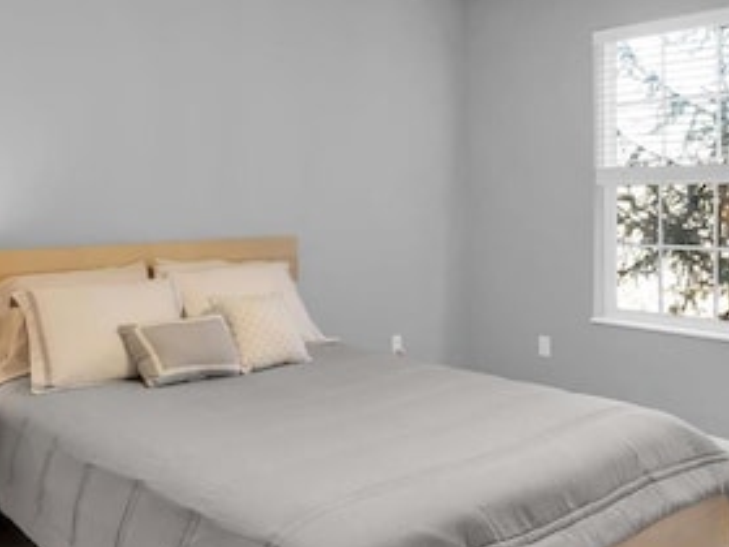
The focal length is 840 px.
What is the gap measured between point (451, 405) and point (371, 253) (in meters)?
2.19

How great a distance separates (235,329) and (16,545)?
1.14 m

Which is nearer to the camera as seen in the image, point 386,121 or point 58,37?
point 58,37

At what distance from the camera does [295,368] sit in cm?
348

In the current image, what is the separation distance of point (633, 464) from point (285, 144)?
261 centimetres

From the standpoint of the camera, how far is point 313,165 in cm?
465

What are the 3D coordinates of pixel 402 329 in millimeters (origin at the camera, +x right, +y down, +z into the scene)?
(212, 321, 5174)

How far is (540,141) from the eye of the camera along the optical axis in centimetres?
513

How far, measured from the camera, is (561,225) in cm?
506

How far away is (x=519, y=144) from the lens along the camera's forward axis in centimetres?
524

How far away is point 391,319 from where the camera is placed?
512cm

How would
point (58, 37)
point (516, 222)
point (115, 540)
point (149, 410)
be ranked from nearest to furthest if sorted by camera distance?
point (115, 540) → point (149, 410) → point (58, 37) → point (516, 222)

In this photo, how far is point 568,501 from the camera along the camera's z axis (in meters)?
2.30

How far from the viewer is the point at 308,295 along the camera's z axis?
15.4 feet

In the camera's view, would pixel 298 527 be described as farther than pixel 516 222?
No

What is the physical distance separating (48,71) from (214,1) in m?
1.00

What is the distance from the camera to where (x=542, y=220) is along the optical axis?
5154mm

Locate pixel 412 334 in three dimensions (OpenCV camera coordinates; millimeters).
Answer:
(277, 356, 5235)

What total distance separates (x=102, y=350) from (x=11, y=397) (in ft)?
1.19

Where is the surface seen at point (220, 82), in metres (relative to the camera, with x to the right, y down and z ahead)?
(-0.75, -0.99, 4.18)

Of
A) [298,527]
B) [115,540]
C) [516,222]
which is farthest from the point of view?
[516,222]

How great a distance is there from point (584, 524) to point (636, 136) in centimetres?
302

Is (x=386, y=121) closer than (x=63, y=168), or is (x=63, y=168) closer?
(x=63, y=168)
